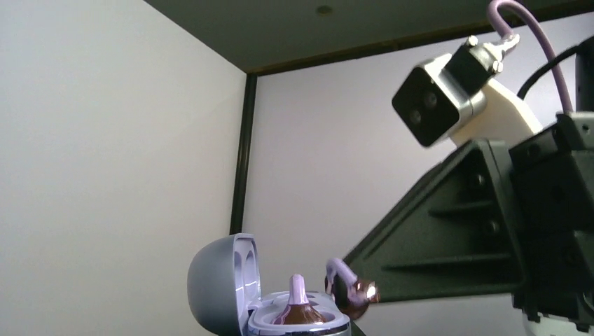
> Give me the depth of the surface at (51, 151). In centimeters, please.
57.1 cm.
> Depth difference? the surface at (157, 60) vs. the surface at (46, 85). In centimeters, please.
20.2 cm.
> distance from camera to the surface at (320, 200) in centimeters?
88.3 cm.
